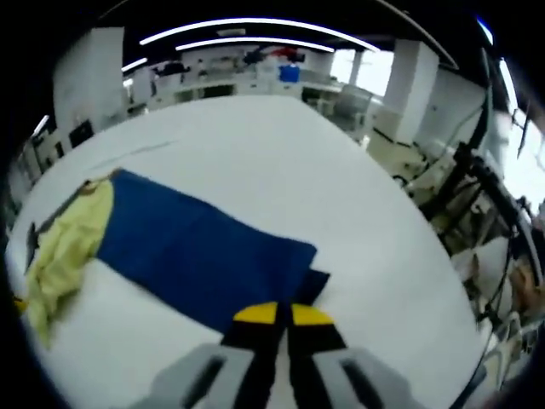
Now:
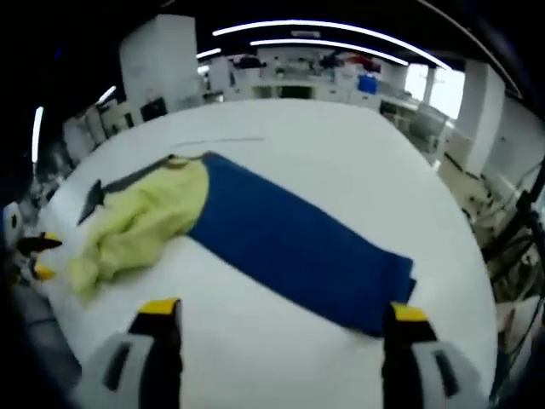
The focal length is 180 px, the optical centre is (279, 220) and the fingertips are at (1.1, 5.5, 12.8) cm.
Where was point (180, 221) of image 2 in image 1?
[86, 245]
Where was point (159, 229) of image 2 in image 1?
[70, 255]
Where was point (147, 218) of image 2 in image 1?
[60, 248]
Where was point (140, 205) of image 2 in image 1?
[57, 237]
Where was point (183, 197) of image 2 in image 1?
[90, 220]
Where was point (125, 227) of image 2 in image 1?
[49, 259]
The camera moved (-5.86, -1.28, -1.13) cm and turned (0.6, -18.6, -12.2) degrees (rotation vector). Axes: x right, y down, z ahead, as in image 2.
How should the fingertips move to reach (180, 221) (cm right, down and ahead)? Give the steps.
In image 1: (86, 245)
Lens distortion: too large to triangulate
Estimated depth ≈ 20.6 cm
Right of the camera ≈ -12.8 cm
Down from the camera ≈ 0.2 cm
From the fingertips = (right, down, depth) - fingertips = (-12.8, 0.2, 20.6) - (1.1, 5.5, 12.8) = (-13.9, -5.3, 7.8) cm
Would closing now pinch that exact spot? no
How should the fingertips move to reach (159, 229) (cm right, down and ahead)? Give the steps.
In image 1: (70, 255)
Lens distortion: too large to triangulate
Estimated depth ≈ 19.2 cm
Right of the camera ≈ -15.3 cm
Down from the camera ≈ 1.2 cm
From the fingertips = (right, down, depth) - fingertips = (-15.3, 1.2, 19.2) - (1.1, 5.5, 12.8) = (-16.4, -4.3, 6.4) cm
Would closing now pinch that exact spot? no
